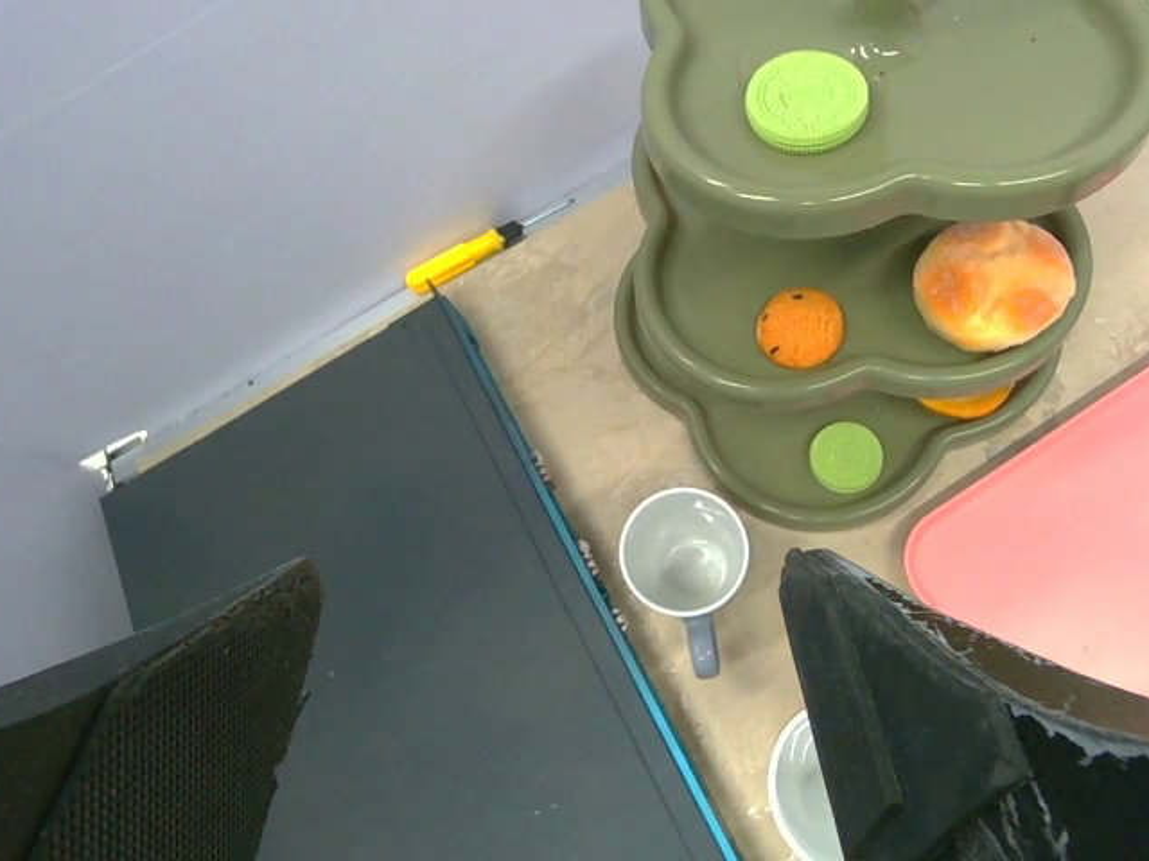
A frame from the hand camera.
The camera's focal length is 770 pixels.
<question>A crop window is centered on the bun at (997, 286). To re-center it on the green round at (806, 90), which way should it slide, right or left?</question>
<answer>left</answer>
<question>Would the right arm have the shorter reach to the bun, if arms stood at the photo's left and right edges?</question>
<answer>yes</answer>
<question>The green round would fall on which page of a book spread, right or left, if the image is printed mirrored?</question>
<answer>left</answer>
